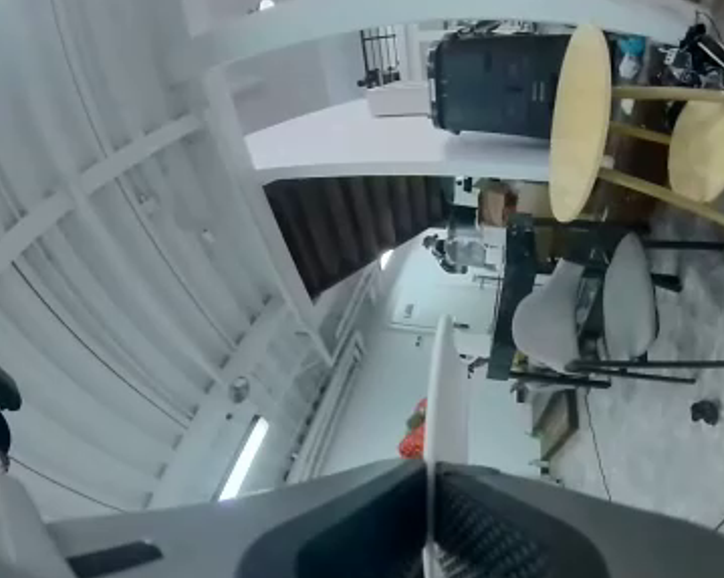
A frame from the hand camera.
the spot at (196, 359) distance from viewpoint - 1840 mm
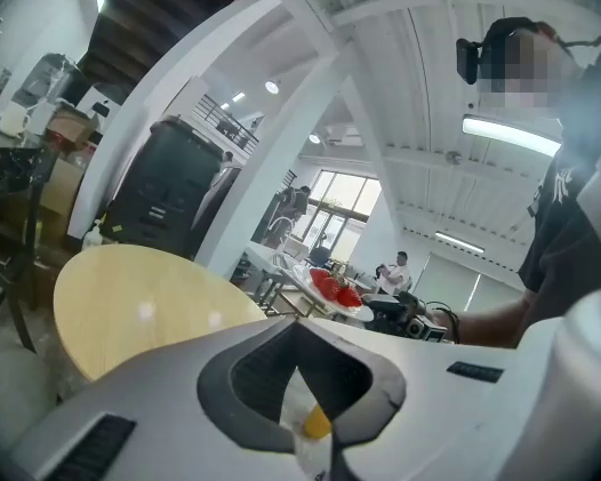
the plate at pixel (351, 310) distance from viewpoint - 239 mm
